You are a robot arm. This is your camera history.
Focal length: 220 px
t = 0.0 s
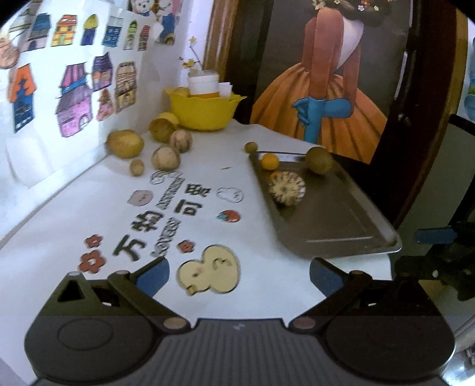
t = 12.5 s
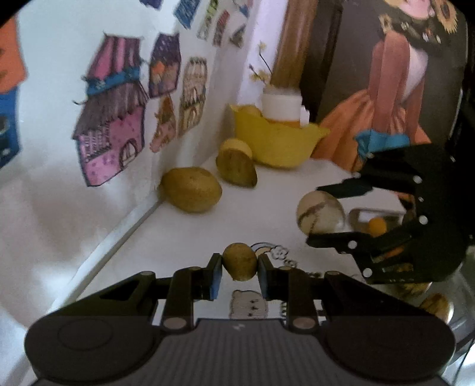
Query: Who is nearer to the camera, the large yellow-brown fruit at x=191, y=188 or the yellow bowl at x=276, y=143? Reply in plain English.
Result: The large yellow-brown fruit is closer.
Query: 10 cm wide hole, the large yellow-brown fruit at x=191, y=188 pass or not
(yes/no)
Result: yes
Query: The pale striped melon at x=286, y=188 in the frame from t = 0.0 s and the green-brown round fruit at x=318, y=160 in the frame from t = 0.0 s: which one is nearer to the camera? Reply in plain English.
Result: The pale striped melon, I think.
